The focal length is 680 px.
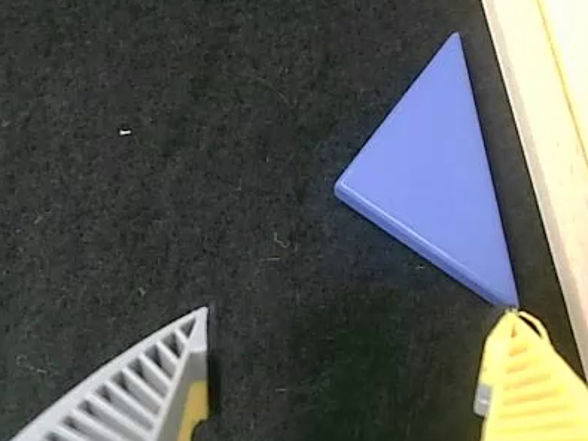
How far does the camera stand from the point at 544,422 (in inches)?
4.07

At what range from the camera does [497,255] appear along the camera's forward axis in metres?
0.147

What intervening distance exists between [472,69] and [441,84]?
0.034 feet

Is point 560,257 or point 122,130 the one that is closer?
point 560,257

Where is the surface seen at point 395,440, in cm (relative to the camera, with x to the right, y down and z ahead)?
(2.1, 4.6, 14.2)

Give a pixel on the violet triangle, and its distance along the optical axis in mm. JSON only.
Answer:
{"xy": [432, 182], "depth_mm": 153}

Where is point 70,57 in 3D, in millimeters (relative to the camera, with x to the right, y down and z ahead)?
(-59, -43, 176)

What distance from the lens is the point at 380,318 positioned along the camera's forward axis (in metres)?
0.150

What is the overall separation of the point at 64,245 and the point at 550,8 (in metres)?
0.127

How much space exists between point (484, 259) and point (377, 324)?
0.026 metres

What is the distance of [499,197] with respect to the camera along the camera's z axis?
15.5 centimetres

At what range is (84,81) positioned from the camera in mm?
174

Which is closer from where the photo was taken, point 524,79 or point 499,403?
point 499,403

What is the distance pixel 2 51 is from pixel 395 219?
0.114 metres

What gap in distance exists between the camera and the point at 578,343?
14.3 centimetres

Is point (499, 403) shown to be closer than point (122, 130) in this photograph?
Yes

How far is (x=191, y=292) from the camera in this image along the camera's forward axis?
0.155 m

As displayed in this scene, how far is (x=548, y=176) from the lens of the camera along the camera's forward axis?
150 millimetres
